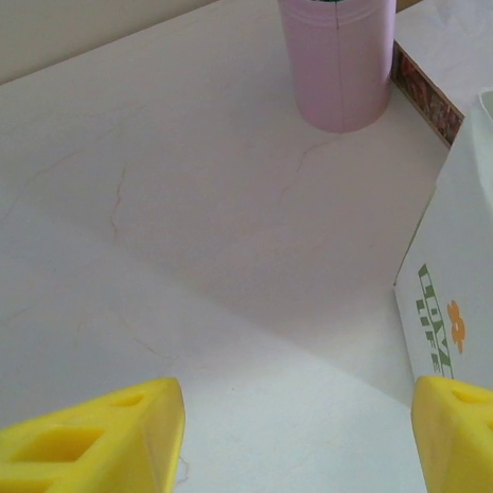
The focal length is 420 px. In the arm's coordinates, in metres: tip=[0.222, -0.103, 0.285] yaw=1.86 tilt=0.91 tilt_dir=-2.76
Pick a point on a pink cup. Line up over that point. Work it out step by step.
Pink cup: pixel (339, 41)
Going straight down, the gripper lands at: (341, 431)
Offset right in the picture ≈ 0.022 m
Offset up in the picture ≈ 0.293 m
Picture right, in the arm's axes = (cos(yaw), sin(yaw)) = (cos(1.86), sin(1.86)) = (-0.285, 0.958)
Picture up, in the arm's axes = (-sin(yaw), cos(yaw)) = (-0.958, -0.285)
Move = offset right · picture right + offset up · picture up = 0.022 · (-0.285, 0.958) + 0.293 · (-0.958, -0.285) = (-0.287, -0.062) m
Goal = tip + move = (0.222, -0.103) + (-0.287, -0.062) = (-0.065, -0.165) m
Length of the move = √((-0.287)² + (-0.062)²) = 0.294 m
Lined up to begin with (within 0.02 m)? 0.294 ≥ 0.02, so no
